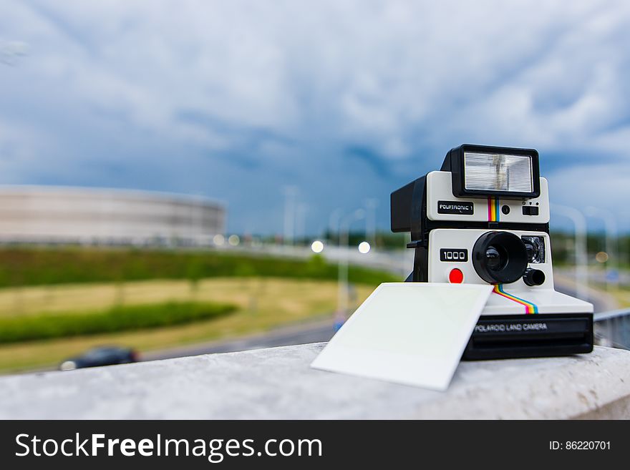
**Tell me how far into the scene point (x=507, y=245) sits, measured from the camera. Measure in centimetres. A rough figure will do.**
About 42 centimeters from the camera.

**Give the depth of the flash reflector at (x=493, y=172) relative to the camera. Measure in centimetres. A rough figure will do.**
It's roughly 43 centimeters from the lens.

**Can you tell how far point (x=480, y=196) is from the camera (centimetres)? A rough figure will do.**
About 42 centimeters from the camera.

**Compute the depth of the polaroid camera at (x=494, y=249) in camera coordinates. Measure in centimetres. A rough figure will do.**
That's 42 centimeters.

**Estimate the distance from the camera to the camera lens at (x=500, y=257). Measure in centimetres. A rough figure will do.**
Depth: 42 centimeters.

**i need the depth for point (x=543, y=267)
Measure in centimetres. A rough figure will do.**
43 centimeters or so.

